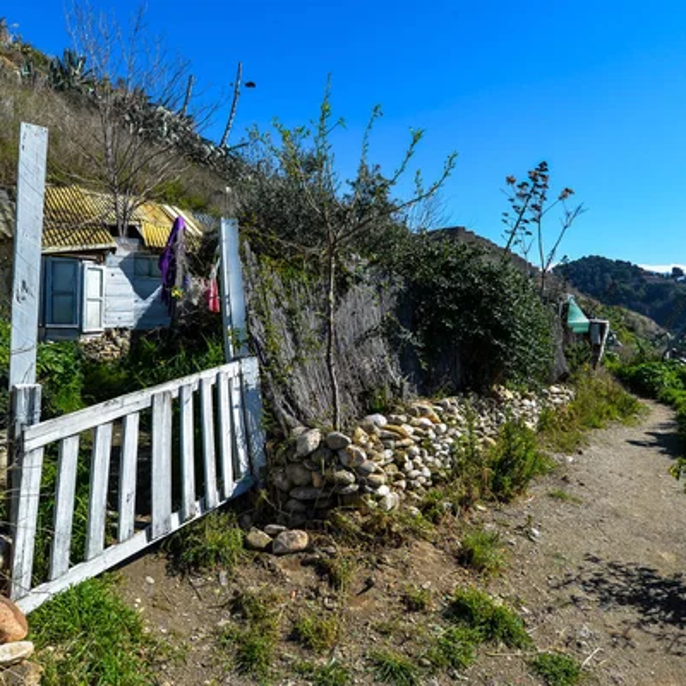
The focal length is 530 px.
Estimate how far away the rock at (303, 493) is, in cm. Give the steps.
Opposite edges: (289, 494), (322, 493)
True size: about 25.8 cm
Size in the image = sqrt((322 - 289)^2 + (494 - 493)^2) = 33 px
Distance = focal length * true size / size in the image = 530 * 25.8 / 33 = 414.4 cm
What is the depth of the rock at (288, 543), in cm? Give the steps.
Opposite edges: (272, 544), (309, 539)
True size: about 27.1 cm
Size in the image = sqrt((309 - 272)^2 + (544 - 539)^2) = 37 px
Distance = focal length * true size / size in the image = 530 * 27.1 / 37 = 388.2 cm
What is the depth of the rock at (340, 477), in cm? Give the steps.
Opposite edges: (326, 480), (354, 475)
True size: about 21.9 cm
Size in the image = sqrt((354 - 326)^2 + (480 - 475)^2) = 28 px
Distance = focal length * true size / size in the image = 530 * 21.9 / 28 = 414.5 cm
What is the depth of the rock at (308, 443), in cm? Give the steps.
Opposite edges: (307, 429), (307, 456)
True size: about 21.4 cm
Size in the image = 456 - 429 = 27 px
Distance = focal length * true size / size in the image = 530 * 21.4 / 27 = 420.1 cm
